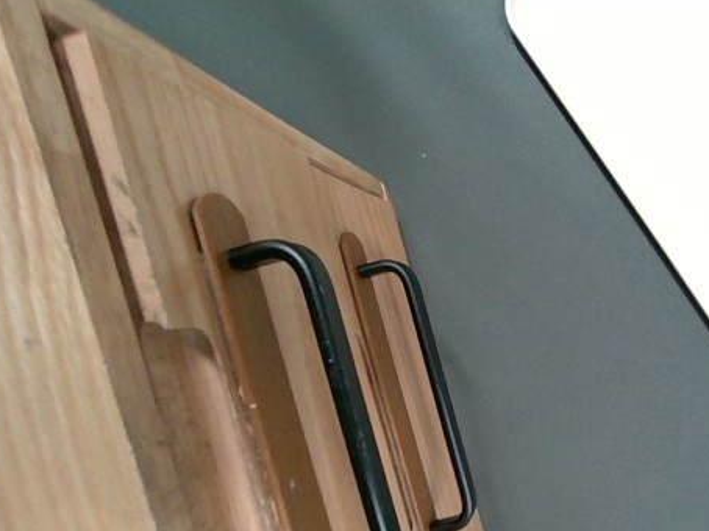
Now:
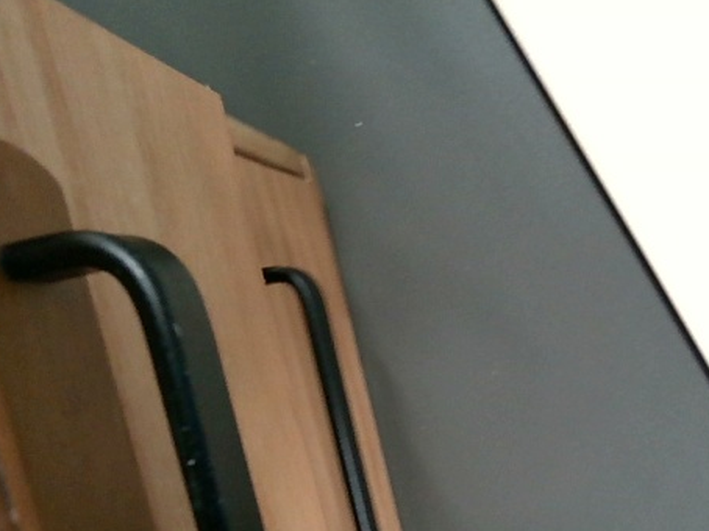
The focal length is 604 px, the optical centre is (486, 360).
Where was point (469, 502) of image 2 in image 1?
[525, 456]
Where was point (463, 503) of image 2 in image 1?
[520, 457]
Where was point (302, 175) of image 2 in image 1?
[381, 196]
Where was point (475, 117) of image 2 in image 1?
[516, 144]
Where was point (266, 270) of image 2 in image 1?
[375, 263]
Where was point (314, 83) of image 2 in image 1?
[387, 125]
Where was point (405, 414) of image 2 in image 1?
[469, 386]
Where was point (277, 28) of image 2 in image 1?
[356, 85]
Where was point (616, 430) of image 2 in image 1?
[643, 388]
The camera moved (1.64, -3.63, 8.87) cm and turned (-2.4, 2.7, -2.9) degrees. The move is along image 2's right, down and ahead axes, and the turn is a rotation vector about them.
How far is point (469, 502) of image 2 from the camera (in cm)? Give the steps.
In image 1: (525, 456)
Lens distortion: small
Without the rotation = (525, 456) rotated by (2.4, -2.7, 2.9) degrees = (492, 431)
Disparity in y = 431 - 502 = -71 px
Pixels from centre = 431 - 360 = 71 px
Depth = (focal length * move down - pixels from centre * move ahead) / disparity = (604 * (-3.63) - 71 * 8.87) / (-71) = (-2192.52 - 629.77) / (-71) = -2822.29 / (-71) = 39.8 cm
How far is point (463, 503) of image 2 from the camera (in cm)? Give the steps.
In image 1: (520, 457)
Lens distortion: small
Without the rotation = (520, 457) rotated by (2.4, -2.7, 2.9) degrees = (487, 432)
Disparity in y = 432 - 503 = -71 px
Pixels from centre = 432 - 360 = 72 px
Depth = (focal length * move down - pixels from centre * move ahead) / disparity = (604 * (-3.63) - 72 * 8.87) / (-71) = (-2192.52 - 638.64) / (-71) = -2831.16 / (-71) = 39.9 cm
